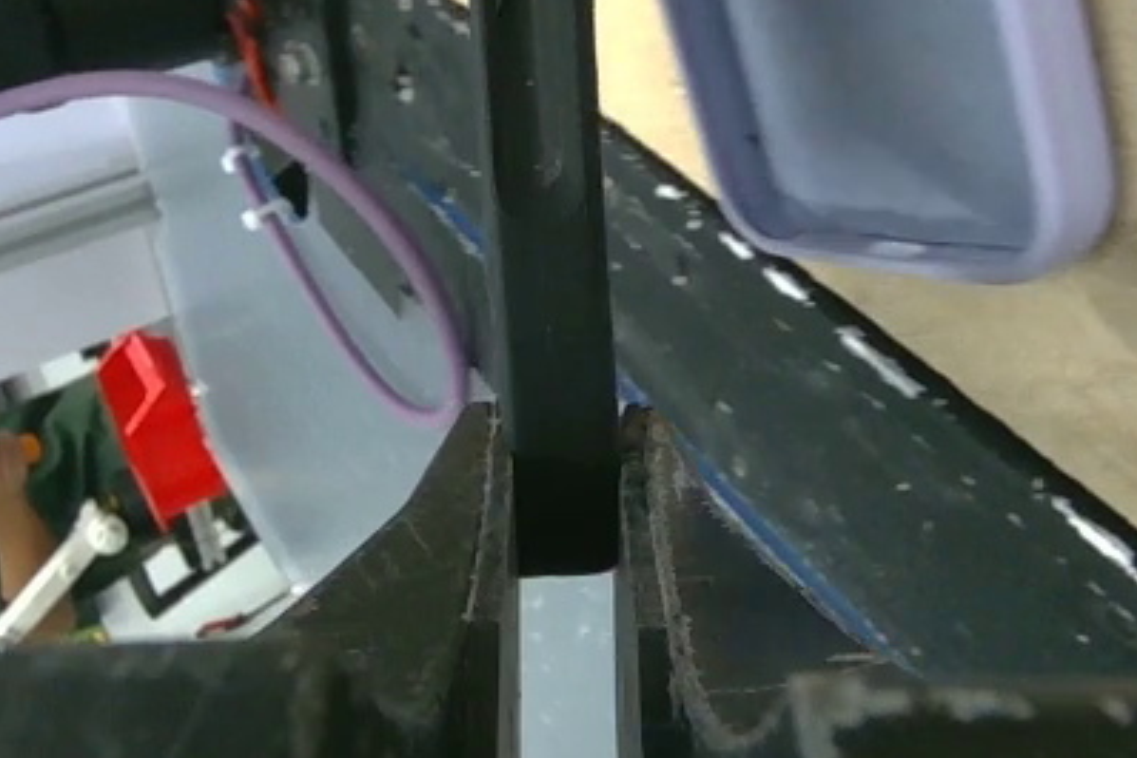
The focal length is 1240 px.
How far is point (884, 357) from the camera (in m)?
0.201
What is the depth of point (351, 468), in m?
0.555
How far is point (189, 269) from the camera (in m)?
0.728
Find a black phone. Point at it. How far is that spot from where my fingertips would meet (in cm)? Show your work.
Where the fingertips would meet: at (568, 504), depth ~ 14.8 cm
Black phone: at (528, 12), depth ~ 12.3 cm
Forward = object depth - fingertip depth = 12.3 - 14.8 = -2.5 cm
Right of the fingertips ~ -0.4 cm
Down from the fingertips ~ -5.3 cm
Total distance = sqrt(forward**2 + right**2 + down**2) = sqrt((-2.5)**2 + (-0.4)**2 + (-5.3)**2) = 5.9 cm
